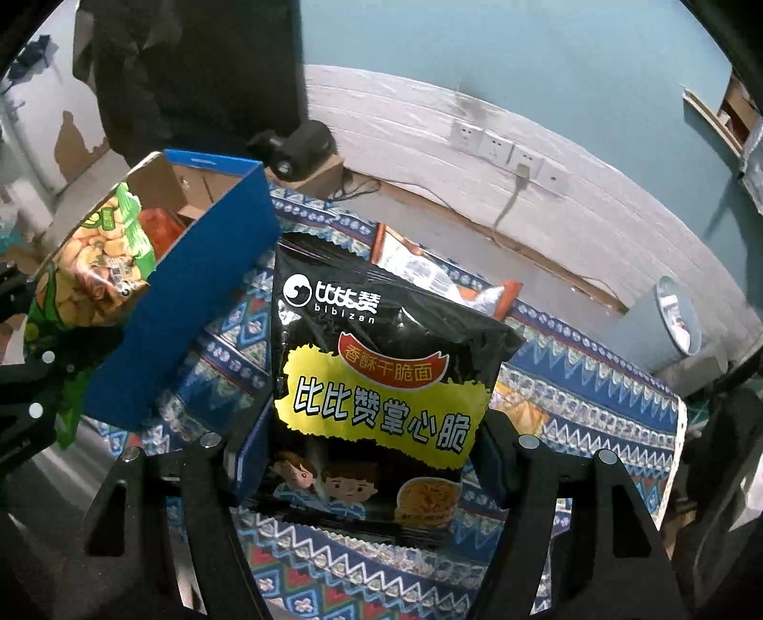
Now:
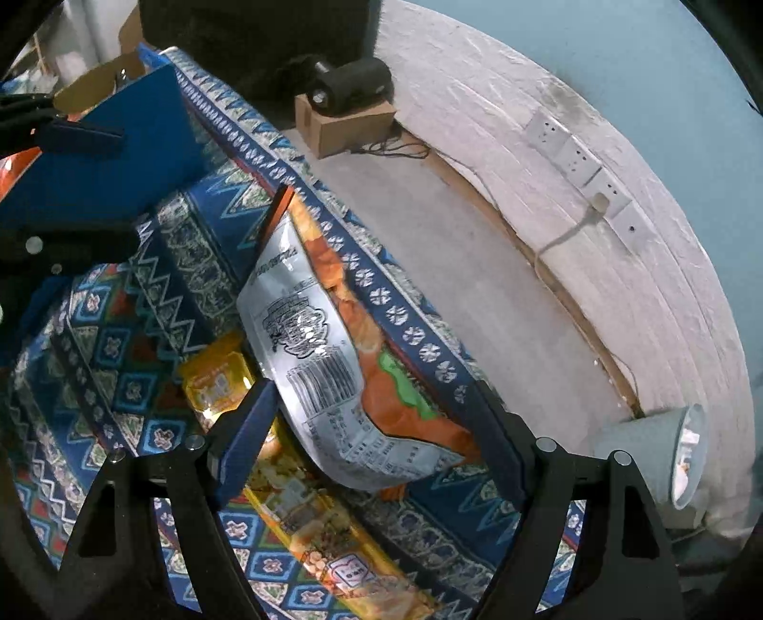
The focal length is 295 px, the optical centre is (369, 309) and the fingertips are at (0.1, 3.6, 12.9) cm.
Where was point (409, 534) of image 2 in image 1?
[518, 386]
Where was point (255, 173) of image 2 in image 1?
[332, 226]
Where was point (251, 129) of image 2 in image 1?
[300, 201]
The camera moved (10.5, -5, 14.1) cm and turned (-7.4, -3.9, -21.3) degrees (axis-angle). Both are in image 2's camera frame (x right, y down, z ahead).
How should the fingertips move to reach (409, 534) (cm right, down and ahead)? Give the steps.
In image 1: (518, 386)
Lens distortion: too large to triangulate
Depth ≈ 14.1 cm
Right of the camera ≈ 2.4 cm
Down from the camera ≈ 13.9 cm
From the fingertips = (right, down, depth) - fingertips = (2.4, 13.9, 14.1) - (0.1, 3.6, 12.9) = (2.3, 10.3, 1.2) cm
Between the fingers? no
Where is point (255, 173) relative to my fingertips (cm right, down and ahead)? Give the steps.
In image 1: (332, 226)
Lens distortion: too large to triangulate
Depth ≈ 18.4 cm
Right of the camera ≈ -8.1 cm
Down from the camera ≈ -9.7 cm
From the fingertips = (right, down, depth) - fingertips = (-8.1, -9.7, 18.4) - (0.1, 3.6, 12.9) = (-8.2, -13.3, 5.5) cm
Between the fingers? no
